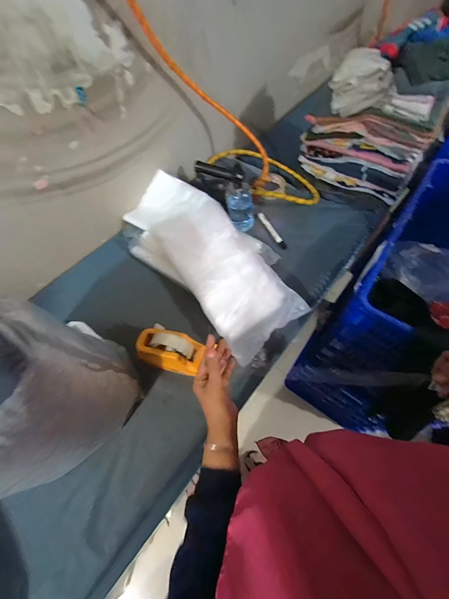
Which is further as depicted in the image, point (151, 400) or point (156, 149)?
point (156, 149)

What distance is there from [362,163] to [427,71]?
239 millimetres

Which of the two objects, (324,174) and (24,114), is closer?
(24,114)

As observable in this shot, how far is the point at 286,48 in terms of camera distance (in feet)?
3.409

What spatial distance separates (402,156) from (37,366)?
987 mm

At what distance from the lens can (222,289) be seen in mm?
632

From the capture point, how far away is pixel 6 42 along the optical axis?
0.412m

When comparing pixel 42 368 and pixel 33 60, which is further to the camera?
pixel 33 60

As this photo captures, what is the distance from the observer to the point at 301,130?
3.180 ft

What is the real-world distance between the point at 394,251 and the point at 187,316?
2.774ft

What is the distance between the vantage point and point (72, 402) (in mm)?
336

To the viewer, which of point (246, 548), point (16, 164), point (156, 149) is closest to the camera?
point (246, 548)

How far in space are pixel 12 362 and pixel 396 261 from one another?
1.147 metres

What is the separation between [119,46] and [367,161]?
0.716 m

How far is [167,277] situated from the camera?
0.727 metres

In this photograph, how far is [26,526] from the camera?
47.2 cm

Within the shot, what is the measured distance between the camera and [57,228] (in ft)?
2.204

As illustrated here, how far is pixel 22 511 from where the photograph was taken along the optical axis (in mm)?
481

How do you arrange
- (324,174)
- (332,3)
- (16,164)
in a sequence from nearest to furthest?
1. (16,164)
2. (324,174)
3. (332,3)

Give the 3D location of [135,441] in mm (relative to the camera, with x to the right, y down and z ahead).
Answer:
(-179, 286, 521)

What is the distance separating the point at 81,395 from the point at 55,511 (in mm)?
312

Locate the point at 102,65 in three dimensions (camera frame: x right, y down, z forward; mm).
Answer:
(-251, -481, 530)

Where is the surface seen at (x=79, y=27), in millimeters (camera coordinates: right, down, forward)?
(-265, -497, 472)
